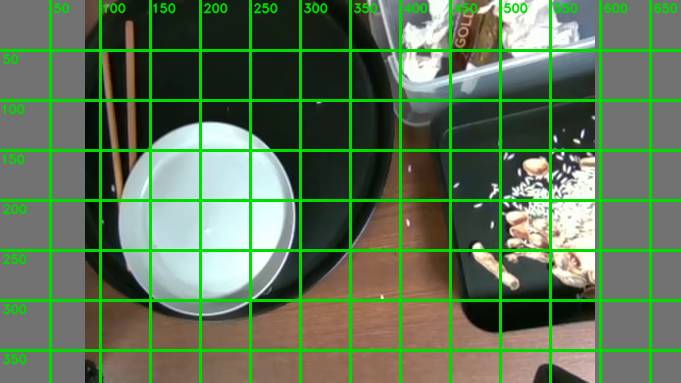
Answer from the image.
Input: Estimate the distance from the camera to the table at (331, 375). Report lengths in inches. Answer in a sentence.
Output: I'd estimate 16.5 inches.
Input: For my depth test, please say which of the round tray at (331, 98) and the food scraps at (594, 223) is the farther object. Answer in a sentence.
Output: The round tray, it's more distant.
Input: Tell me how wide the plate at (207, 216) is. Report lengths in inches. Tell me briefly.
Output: Looks like 6.9 inches.
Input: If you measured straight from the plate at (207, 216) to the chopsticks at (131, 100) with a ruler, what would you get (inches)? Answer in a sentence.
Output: I'd say 6.1 inches.
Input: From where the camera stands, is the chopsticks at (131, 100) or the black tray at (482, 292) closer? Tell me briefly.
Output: the black tray
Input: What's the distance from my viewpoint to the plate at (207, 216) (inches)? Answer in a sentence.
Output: I'd say 17.7 inches.
